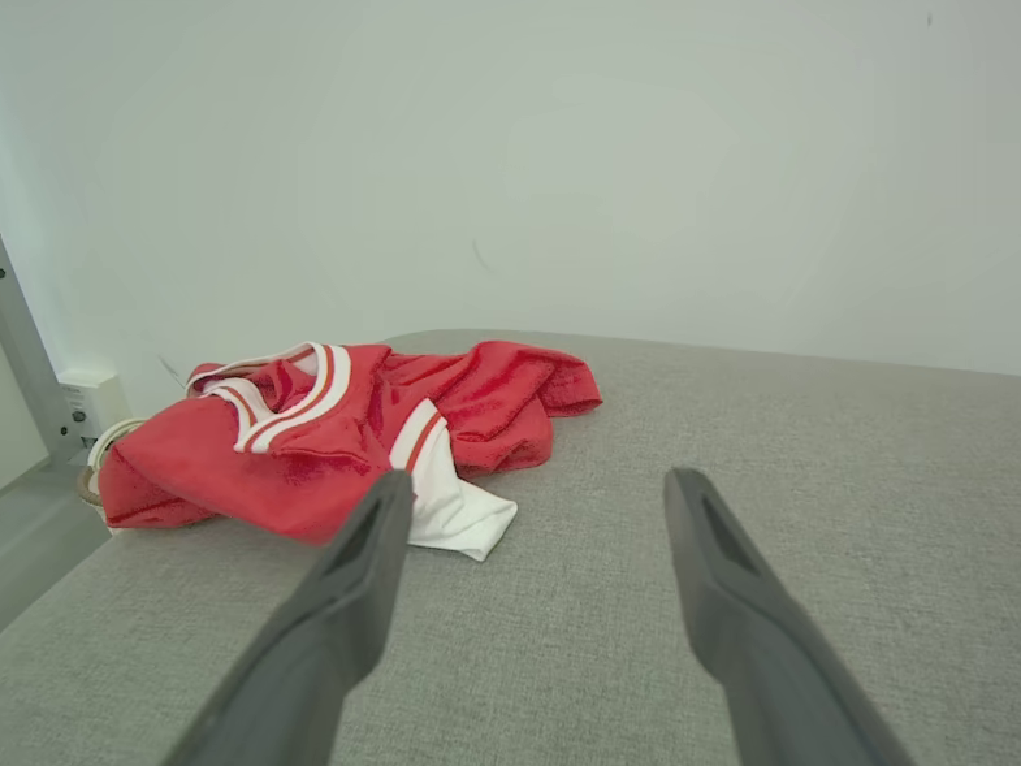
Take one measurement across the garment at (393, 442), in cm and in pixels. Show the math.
Actual span: about 19.0 cm
Edges: (148, 420), (547, 456)
Apparent span = sqrt((547 - 148)^2 + (456 - 420)^2) = 401 px
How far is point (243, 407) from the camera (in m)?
0.309
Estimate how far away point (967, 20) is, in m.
0.491
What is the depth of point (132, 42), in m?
0.662
